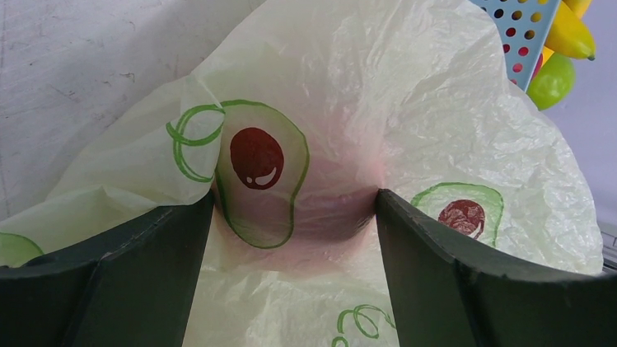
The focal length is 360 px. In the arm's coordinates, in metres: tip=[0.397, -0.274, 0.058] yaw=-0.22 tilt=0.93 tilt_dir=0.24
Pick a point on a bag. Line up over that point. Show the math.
Bag: at (350, 99)
Going straight down, the gripper lands at: (291, 194)
Gap right in the picture: about 0.011 m
Gap up in the picture: about 0.044 m
Picture right, in the arm's axes = (cos(yaw), sin(yaw)) = (cos(-0.22), sin(-0.22)) = (0.976, -0.218)
Picture up, in the arm's axes = (-sin(yaw), cos(yaw)) = (0.218, 0.976)
Move = gap right * picture right + gap up * picture up = 0.011 * (0.976, -0.218) + 0.044 * (0.218, 0.976) = (0.020, 0.041) m
Target = tip + move = (0.397, -0.274) + (0.020, 0.041) = (0.417, -0.233) m
Length of the move = sqrt(0.020^2 + 0.041^2) = 0.046 m
Lined up before the move (within 0.02 m)? 0.046 >= 0.02, so no
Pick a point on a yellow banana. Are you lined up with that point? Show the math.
Yellow banana: at (568, 39)
Going straight down, the gripper lands at: (291, 194)
Gap right in the picture: about 0.307 m
Gap up in the picture: about 0.021 m
Picture right, in the arm's axes = (cos(yaw), sin(yaw)) = (cos(-0.22), sin(-0.22)) = (0.976, -0.218)
Picture up, in the arm's axes = (-sin(yaw), cos(yaw)) = (0.218, 0.976)
Move = gap right * picture right + gap up * picture up = 0.307 * (0.976, -0.218) + 0.021 * (0.218, 0.976) = (0.304, -0.046) m
Target = tip + move = (0.397, -0.274) + (0.304, -0.046) = (0.701, -0.320) m
Length of the move = sqrt(0.304^2 + (-0.046)^2) = 0.307 m
Lined up (within 0.02 m)? 0.307 >= 0.02, so no
